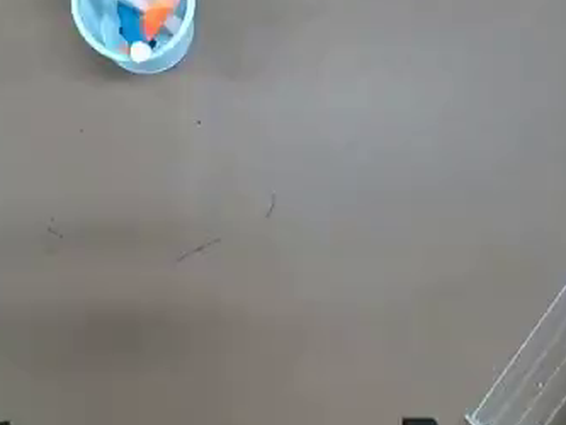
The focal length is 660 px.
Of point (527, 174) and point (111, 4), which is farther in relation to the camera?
point (527, 174)

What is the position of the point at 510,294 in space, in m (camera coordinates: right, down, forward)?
(0.205, 0.074, 0.607)

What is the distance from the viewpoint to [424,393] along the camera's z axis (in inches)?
23.98

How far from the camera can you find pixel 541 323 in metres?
0.610

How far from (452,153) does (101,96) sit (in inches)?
12.43

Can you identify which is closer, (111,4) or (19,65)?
(111,4)

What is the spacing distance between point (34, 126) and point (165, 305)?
7.70 inches

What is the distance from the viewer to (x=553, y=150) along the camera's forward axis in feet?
1.965

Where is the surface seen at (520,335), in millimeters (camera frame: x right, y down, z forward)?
(215, 111, 610)

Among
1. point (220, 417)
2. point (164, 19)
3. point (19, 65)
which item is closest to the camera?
point (164, 19)

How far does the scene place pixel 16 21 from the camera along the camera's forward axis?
1.830ft

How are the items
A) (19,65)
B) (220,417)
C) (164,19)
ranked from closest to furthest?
(164,19), (19,65), (220,417)

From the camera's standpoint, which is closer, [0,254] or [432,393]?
[0,254]

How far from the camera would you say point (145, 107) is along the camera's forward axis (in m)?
0.572

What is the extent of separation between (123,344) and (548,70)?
451mm

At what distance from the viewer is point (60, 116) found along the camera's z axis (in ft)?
1.861

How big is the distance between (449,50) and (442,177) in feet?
0.371

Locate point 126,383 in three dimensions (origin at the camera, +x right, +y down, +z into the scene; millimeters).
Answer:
(-141, 154, 590)

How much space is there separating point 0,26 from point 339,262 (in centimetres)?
36.3

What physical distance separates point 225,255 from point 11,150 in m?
0.211

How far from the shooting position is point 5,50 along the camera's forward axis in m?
0.559

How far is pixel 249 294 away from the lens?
591 millimetres

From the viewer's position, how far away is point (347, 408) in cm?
60.6
